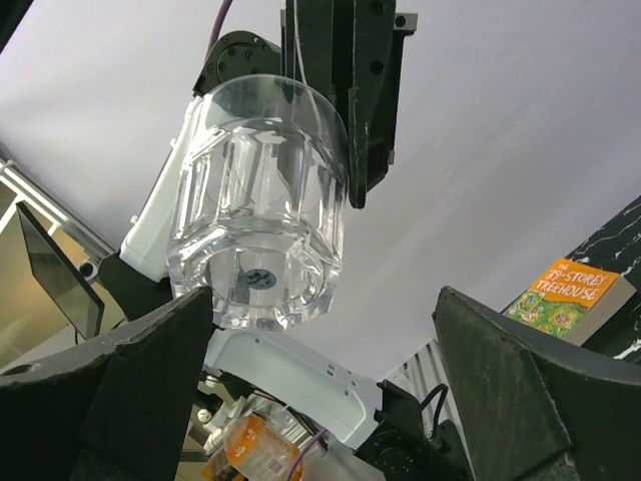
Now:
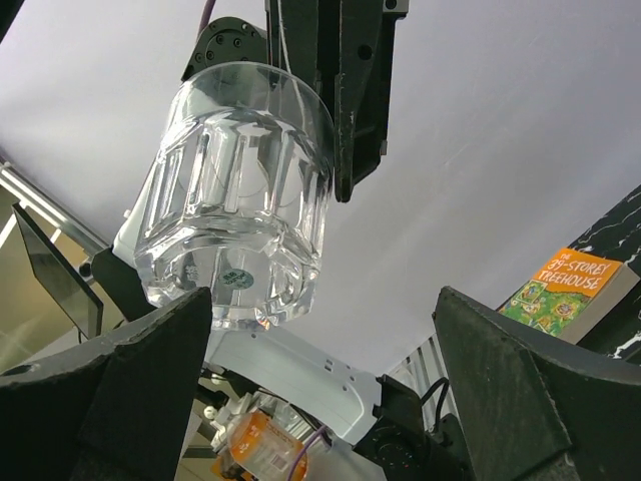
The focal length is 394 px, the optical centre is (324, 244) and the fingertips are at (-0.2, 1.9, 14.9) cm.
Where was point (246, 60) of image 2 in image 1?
[264, 73]
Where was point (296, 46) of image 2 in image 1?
[312, 60]
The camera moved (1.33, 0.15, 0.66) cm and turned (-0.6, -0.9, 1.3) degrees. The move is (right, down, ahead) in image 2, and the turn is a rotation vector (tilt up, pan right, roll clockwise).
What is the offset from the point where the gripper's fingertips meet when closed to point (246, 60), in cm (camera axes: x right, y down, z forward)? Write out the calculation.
Same point in image 1: (264, 73)
Lens distortion: small
Without the rotation = (264, 73) rotated by (0.6, 0.9, -1.3) degrees = (266, 70)
Disparity in x = 266 − 246 = 20 px
Pixels from centre = 266 − 324 = -58 px
Depth = (focal length × move right − pixels from centre × move ahead) / disparity = (394 × 1.33 − (-58) × 0.66) / 20 = (524.02 − (-38.28)) / 20 = 562.3 / 20 = 28.1 cm
Right of the camera ≈ -5.6 cm
Down from the camera ≈ -13.3 cm
Offset = (right, down, depth) − fingertips = (-5.6, -13.3, 28.1) − (-0.2, 1.9, 14.9) = (-5.4, -15.2, 13.2) cm
Between the fingers? no
